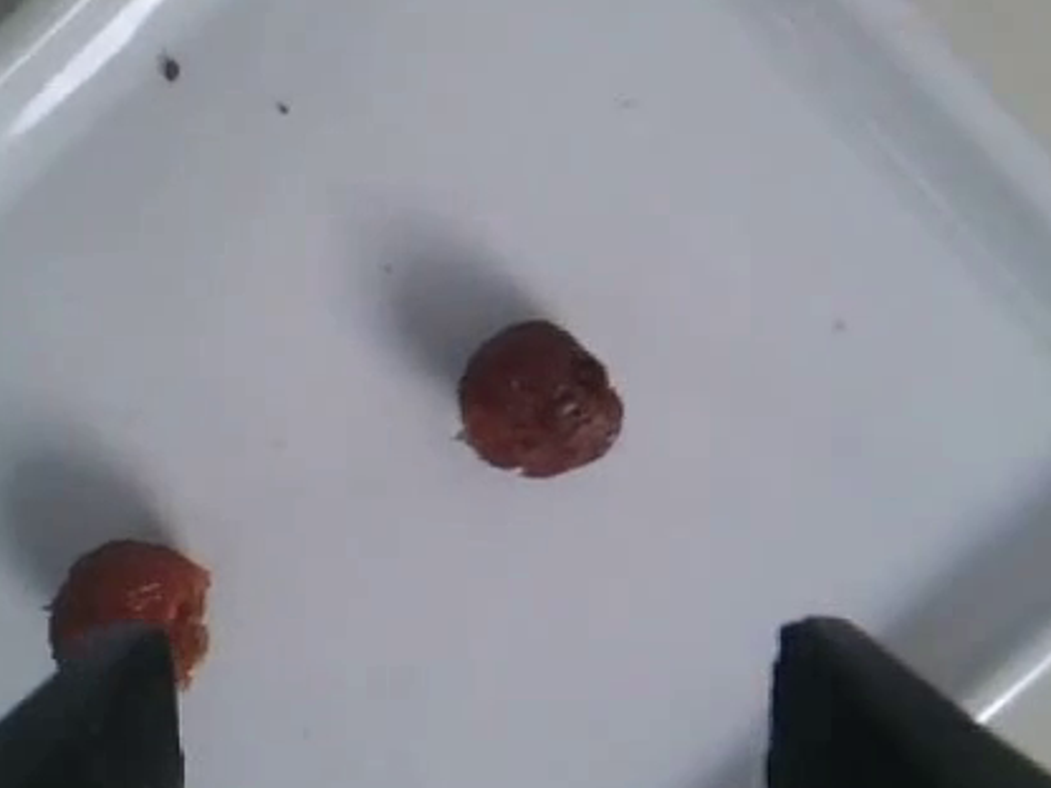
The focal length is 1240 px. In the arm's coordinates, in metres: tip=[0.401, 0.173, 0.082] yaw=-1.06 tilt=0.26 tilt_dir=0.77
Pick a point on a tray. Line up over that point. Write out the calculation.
Tray: pixel (514, 64)
Going straight down, the gripper lands at: (499, 498)
Gap right in the picture: about 0.000 m
Gap up in the picture: about 0.076 m
Picture right, in the arm's axes = (cos(yaw), sin(yaw)) = (cos(-1.06), sin(-1.06)) = (0.489, -0.872)
Picture up, in the arm's axes = (-sin(yaw), cos(yaw)) = (0.872, 0.489)
Move = gap right * picture right + gap up * picture up = 0.000 * (0.489, -0.872) + 0.076 * (0.872, 0.489) = (0.066, 0.037) m
New position = tip + move = (0.401, 0.173) + (0.066, 0.037) = (0.467, 0.210) m
Length of the move = sqrt(0.066^2 + 0.037^2) = 0.076 m
Lined up already (within 0.02 m)? 0.076 >= 0.02, so no
